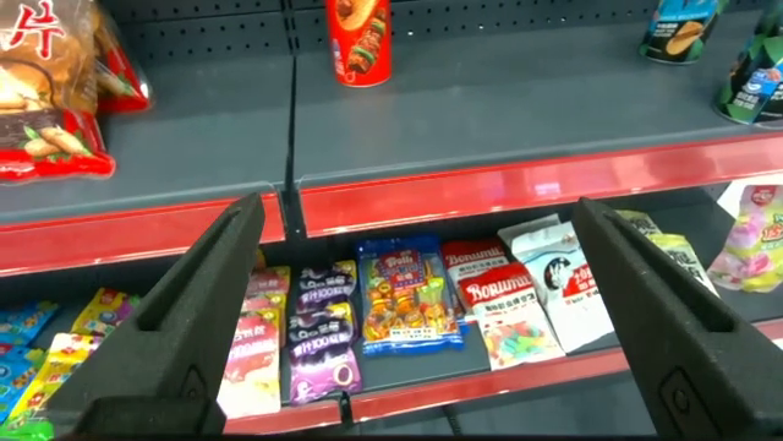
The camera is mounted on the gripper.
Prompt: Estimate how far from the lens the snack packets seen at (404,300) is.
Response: 26.8 in.

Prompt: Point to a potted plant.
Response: Not in frame.

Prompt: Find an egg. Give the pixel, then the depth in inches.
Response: Not visible.

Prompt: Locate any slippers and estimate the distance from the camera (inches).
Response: Not in view.

